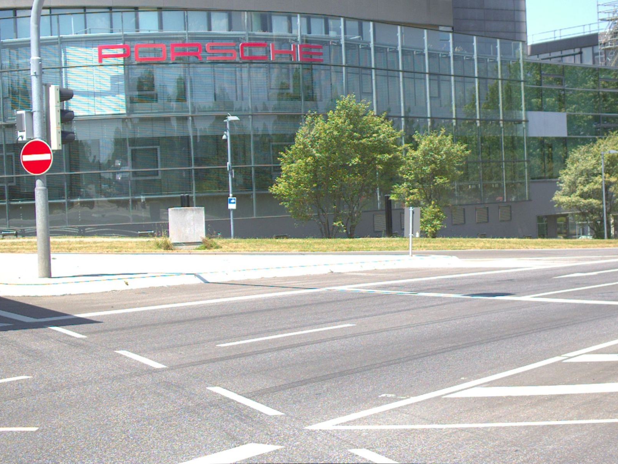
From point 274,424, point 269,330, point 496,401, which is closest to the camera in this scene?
point 274,424

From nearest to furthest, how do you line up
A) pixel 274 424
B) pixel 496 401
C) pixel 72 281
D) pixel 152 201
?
pixel 274 424 → pixel 496 401 → pixel 72 281 → pixel 152 201

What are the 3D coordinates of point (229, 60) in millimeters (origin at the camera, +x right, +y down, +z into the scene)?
(-3293, -7053, 54873)

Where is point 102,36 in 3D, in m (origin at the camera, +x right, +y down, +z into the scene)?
(-8.47, -7.98, 54.45)

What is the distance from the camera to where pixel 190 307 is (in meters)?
19.2

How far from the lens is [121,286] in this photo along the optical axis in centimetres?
2216

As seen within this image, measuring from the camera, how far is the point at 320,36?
188 feet

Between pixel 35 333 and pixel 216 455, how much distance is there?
803 cm

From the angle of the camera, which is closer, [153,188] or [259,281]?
[259,281]

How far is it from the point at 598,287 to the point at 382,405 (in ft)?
48.7

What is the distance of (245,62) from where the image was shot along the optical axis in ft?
181

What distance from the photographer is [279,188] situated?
52.2 m

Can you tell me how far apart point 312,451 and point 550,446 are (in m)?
1.56

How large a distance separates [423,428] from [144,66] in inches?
1838

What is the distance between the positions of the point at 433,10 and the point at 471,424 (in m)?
68.4

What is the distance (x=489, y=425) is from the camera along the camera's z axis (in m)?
9.51

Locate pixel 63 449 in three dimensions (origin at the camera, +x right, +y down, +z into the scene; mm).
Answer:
(-1578, 1393, 8544)

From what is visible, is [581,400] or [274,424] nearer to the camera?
[274,424]

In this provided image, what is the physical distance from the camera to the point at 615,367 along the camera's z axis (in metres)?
12.9

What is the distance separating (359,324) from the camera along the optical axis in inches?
681

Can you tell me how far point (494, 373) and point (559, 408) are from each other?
84.6 inches

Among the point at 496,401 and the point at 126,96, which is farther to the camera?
the point at 126,96

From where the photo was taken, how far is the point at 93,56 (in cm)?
5458
